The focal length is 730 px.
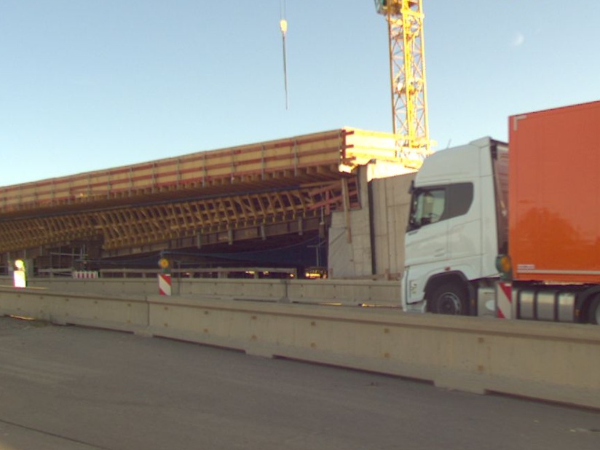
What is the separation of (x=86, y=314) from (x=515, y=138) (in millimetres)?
9950

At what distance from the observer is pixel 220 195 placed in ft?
109

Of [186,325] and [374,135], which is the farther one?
[374,135]

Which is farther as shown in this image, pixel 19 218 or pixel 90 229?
pixel 19 218

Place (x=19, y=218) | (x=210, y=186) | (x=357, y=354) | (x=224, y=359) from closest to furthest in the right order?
(x=357, y=354) → (x=224, y=359) → (x=210, y=186) → (x=19, y=218)

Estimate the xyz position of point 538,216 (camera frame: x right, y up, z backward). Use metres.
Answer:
(4.40, 0.15, -13.13)

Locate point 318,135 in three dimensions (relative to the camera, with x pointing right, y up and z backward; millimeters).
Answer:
(733, 3309, -27564)

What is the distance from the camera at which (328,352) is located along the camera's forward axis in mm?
9914

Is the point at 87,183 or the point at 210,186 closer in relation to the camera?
the point at 210,186

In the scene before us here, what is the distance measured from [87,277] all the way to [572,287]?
28843 millimetres

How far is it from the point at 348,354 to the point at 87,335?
7.44 metres

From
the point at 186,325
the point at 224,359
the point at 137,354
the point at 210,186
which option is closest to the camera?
the point at 224,359

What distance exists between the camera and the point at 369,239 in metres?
26.8

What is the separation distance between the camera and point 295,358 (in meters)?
10.4

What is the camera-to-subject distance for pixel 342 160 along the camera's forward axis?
26633 mm

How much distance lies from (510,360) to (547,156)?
649 centimetres

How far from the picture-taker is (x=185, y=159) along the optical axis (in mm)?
32895

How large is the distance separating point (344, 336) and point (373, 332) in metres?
0.61

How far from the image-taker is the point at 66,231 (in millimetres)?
43247

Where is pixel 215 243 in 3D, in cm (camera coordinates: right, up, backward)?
(-400, -87, -3497)

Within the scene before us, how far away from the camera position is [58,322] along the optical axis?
56.9ft

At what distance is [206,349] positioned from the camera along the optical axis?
486 inches

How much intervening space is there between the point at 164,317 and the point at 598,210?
26.8ft
